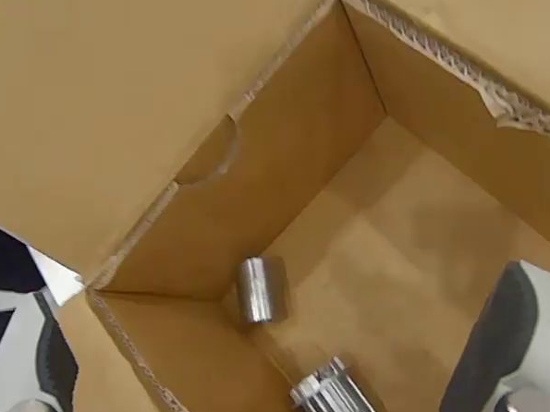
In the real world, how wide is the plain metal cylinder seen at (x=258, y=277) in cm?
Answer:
Roughly 3.8 cm
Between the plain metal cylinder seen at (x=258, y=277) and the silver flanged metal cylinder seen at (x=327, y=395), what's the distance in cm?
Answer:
Roughly 10.9 cm
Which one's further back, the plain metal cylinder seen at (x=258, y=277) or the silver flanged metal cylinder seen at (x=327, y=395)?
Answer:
The plain metal cylinder
